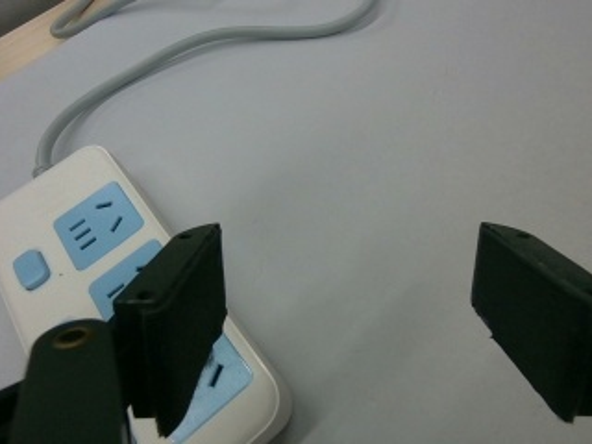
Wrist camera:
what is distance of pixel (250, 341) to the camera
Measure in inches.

Approximately 6.0 inches

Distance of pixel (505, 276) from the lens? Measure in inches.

Approximately 3.3 inches

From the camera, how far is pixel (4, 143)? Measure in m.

Approximately 0.268 metres

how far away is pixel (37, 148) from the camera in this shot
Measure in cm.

Approximately 23.8 centimetres

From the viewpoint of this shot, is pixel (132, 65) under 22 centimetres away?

No

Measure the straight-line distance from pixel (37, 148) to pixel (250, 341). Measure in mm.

Approximately 179 millimetres

